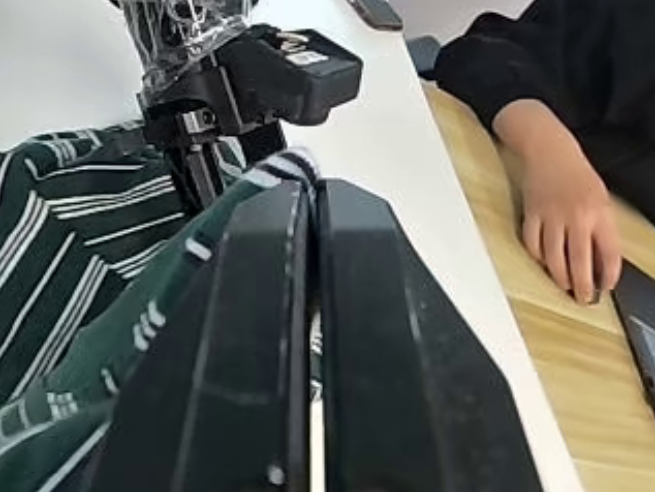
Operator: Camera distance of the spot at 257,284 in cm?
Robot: 6.9 centimetres.
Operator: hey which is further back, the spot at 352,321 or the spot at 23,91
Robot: The spot at 23,91.
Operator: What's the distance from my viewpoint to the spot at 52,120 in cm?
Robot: 35.5 centimetres.
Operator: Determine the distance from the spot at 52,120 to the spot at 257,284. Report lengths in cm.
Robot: 33.3 centimetres.
